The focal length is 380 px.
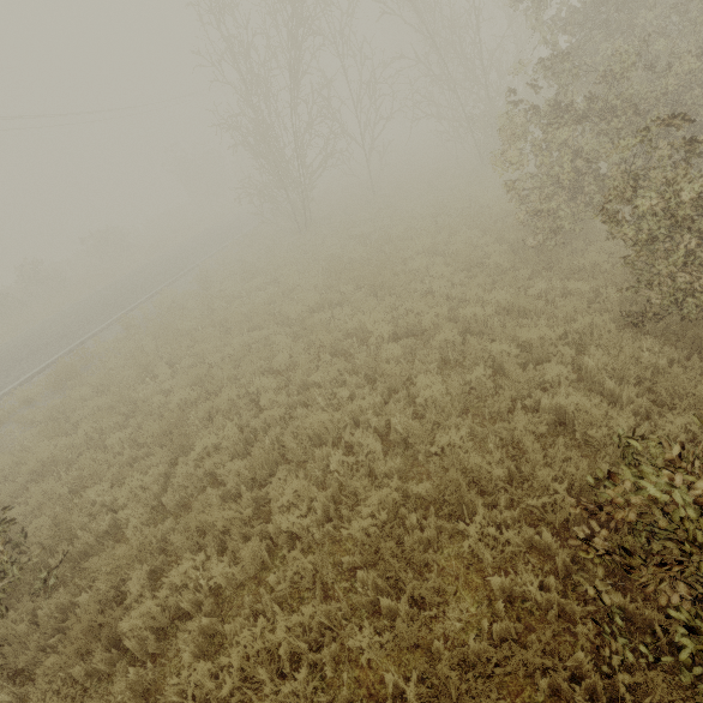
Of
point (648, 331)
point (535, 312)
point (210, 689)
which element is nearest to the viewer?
point (210, 689)

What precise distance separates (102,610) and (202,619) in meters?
2.03

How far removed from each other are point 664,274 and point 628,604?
431cm

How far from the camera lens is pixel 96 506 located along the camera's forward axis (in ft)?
21.5

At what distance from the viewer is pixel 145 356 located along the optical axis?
11.3 meters

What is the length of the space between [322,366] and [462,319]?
3.19m

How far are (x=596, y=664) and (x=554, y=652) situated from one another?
324 millimetres

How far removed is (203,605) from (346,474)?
243 cm

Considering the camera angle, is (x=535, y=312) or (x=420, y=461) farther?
(x=535, y=312)

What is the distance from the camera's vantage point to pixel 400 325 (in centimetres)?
877

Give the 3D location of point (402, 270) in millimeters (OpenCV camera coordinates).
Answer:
(1554, -2472, 11606)

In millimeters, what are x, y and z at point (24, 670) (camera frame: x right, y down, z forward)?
(-4122, 4012, 4940)

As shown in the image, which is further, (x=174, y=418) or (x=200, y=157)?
(x=200, y=157)

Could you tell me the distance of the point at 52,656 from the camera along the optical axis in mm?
4366

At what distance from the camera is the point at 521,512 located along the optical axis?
4593 mm

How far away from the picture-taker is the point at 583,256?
8795 mm

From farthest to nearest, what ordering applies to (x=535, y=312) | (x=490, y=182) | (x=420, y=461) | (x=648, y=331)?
(x=490, y=182) → (x=535, y=312) → (x=648, y=331) → (x=420, y=461)

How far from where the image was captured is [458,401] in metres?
6.30

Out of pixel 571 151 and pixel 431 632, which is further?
pixel 571 151

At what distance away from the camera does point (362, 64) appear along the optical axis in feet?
62.0

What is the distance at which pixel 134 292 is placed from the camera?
19.5m

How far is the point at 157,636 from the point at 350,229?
50.2 feet
